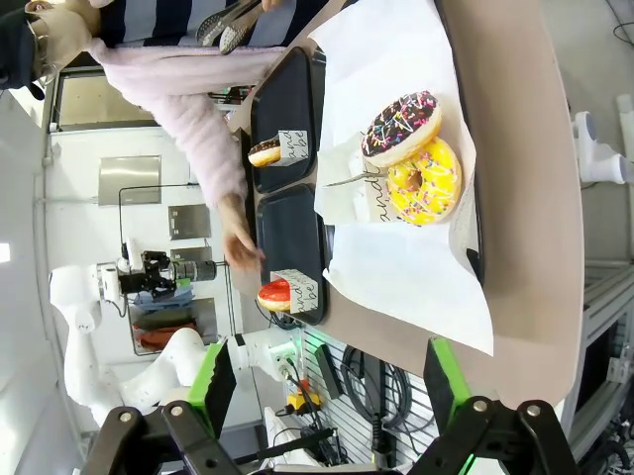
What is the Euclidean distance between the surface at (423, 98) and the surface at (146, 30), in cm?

about 64.9 cm

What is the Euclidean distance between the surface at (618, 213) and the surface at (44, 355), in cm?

about 424.4 cm

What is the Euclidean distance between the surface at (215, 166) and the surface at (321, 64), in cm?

about 41.2 cm

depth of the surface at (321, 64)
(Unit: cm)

about 55.7 cm

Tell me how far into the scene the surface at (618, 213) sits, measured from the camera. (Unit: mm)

about 809 mm

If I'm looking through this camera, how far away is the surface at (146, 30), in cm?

about 61.1 cm

